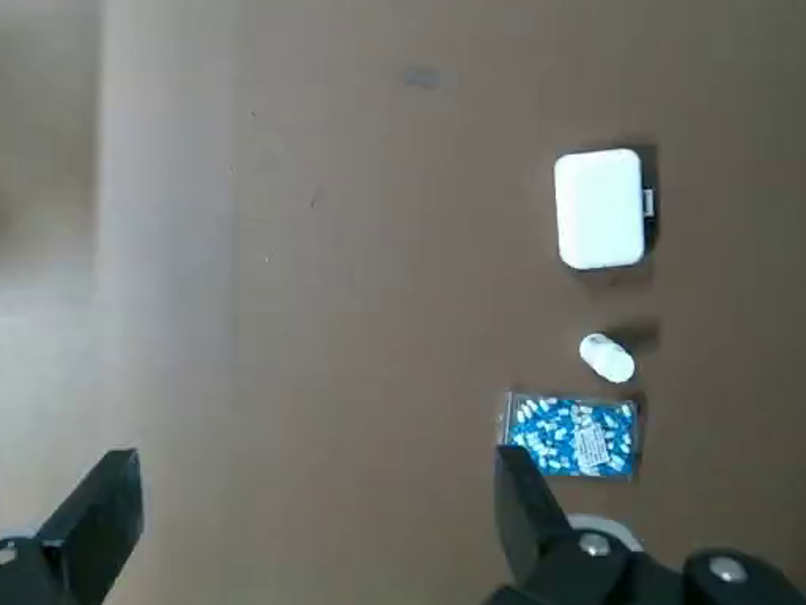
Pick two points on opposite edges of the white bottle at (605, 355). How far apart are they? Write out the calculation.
True size ≈ 5.6 cm
Edges: (587, 337), (628, 378)
Size in pixels = sqrt((628 - 587)^2 + (378 - 337)^2) = 58 px
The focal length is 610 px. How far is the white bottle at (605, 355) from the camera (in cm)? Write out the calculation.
Distance = focal length * true size / size in pixels = 610 * 5.6 / 58 = 58.9 cm
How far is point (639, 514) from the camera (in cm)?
63.3
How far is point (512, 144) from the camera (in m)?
0.58
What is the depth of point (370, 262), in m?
0.60
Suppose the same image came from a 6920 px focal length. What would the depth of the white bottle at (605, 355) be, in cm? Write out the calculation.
Distance = focal length * true size / size in pixels = 6920 * 5.6 / 58 = 668.1 cm
